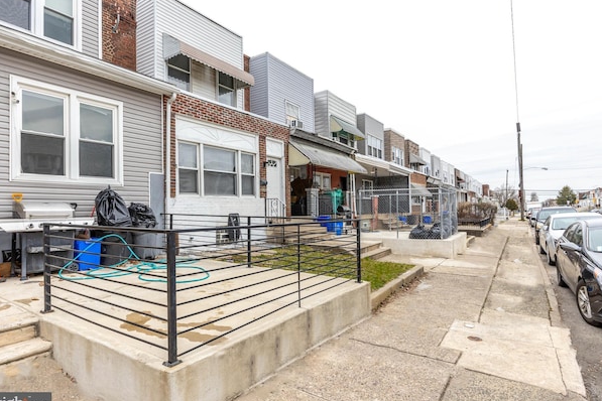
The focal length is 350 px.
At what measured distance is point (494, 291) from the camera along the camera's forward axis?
6817mm

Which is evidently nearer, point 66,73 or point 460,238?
point 66,73

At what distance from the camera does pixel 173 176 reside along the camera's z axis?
8460mm

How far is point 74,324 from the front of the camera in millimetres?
3254

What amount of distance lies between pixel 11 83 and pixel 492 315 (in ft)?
27.8

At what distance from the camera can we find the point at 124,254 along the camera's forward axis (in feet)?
22.7

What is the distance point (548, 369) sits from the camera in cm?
350

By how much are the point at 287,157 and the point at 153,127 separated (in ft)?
16.5

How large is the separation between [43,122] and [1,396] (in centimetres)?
508

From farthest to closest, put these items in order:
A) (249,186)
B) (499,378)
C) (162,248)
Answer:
1. (249,186)
2. (499,378)
3. (162,248)

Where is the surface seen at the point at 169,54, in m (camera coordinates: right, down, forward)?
(-3.62, -4.03, 9.76)

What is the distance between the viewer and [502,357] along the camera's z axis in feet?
12.4

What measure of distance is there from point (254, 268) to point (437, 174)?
38.1m

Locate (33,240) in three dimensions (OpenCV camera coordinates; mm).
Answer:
(-4165, 619, 5539)

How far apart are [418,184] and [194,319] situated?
1002 inches

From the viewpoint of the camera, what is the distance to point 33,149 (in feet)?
20.2

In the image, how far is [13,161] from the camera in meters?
5.86

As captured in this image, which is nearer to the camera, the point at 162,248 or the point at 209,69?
the point at 162,248

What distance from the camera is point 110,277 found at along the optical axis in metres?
5.45

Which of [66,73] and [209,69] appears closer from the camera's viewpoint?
[66,73]

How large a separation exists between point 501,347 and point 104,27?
1141 cm

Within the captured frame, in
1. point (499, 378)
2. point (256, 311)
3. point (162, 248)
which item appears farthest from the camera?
point (256, 311)

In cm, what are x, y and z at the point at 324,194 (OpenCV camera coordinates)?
(99, -24, 1505)
